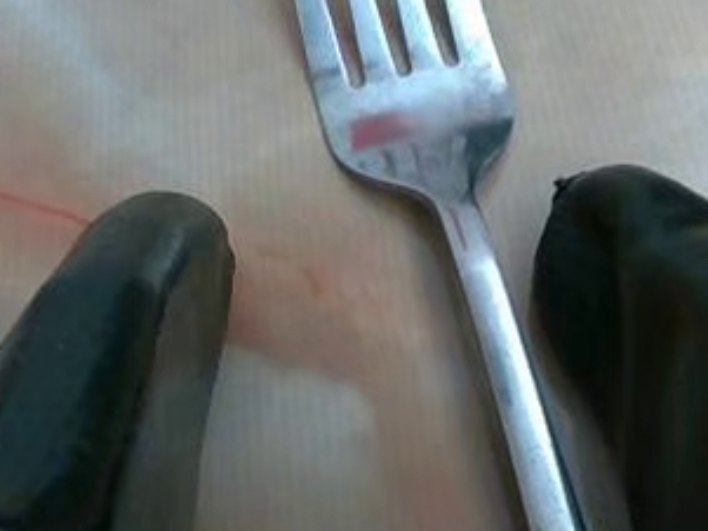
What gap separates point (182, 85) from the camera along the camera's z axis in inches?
5.05

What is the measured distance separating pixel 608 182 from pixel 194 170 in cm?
5.1

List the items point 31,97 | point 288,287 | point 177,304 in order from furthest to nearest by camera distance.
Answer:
point 31,97
point 288,287
point 177,304

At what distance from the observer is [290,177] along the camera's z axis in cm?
11.8

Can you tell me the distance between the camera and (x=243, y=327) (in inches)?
4.27

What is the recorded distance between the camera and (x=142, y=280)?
8.3cm

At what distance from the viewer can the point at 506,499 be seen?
9.3cm

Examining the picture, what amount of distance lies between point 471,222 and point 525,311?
1.2 centimetres

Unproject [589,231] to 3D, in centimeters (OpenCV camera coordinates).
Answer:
(2.5, -0.4, 10.1)

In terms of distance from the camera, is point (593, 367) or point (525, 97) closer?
point (593, 367)

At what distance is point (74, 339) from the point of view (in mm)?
70

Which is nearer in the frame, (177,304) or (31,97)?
(177,304)

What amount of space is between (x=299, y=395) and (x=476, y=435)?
0.78 inches

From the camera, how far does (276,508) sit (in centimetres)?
9.7

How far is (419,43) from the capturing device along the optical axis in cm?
12.4

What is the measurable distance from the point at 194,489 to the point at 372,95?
0.055 m

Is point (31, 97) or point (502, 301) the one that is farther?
point (31, 97)

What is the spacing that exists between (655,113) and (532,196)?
0.062 feet

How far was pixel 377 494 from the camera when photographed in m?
0.096

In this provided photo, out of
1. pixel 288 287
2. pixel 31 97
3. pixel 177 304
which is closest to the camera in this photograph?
pixel 177 304

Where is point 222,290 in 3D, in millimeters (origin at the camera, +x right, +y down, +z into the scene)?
(-15, 3, 107)

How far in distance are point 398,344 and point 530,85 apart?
0.128 feet

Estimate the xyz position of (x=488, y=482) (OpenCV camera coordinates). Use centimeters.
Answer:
(1.3, 2.2, 9.4)
